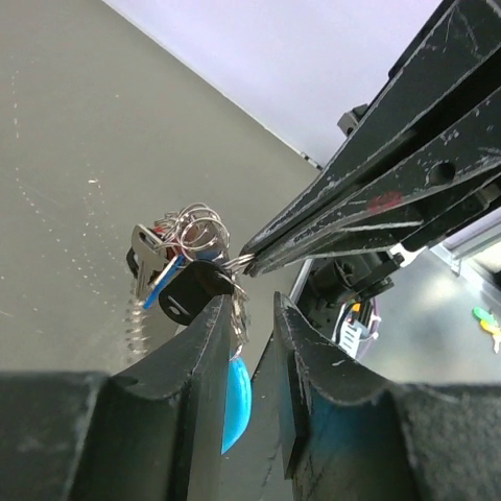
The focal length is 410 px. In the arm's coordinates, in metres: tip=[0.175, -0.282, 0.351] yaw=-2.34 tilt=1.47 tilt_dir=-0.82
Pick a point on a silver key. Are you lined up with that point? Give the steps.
Silver key: at (152, 256)
Spot straight below the gripper: (103, 438)
Gap right in the image ≈ -0.031 m (as if seen from straight overhead; perspective puts the point's pixel right of the landing spot)
Gap up in the image ≈ 0.037 m
Image right, in the arm's axes = (cos(yaw), sin(yaw)) = (cos(-2.34), sin(-2.34)) = (-0.696, -0.718)
Image up, in the arm's axes = (-sin(yaw), cos(yaw)) = (0.718, -0.696)
Move = gap right * image right + gap up * image up = -0.031 * (-0.696, -0.718) + 0.037 * (0.718, -0.696) = (0.048, -0.003) m
Target = tip + move = (0.175, -0.282) + (0.048, -0.003) = (0.223, -0.285) m
Distance to move = sqrt(0.048^2 + (-0.003)^2) = 0.048 m
Lined up (within 0.02 m)? 0.048 >= 0.02, so no
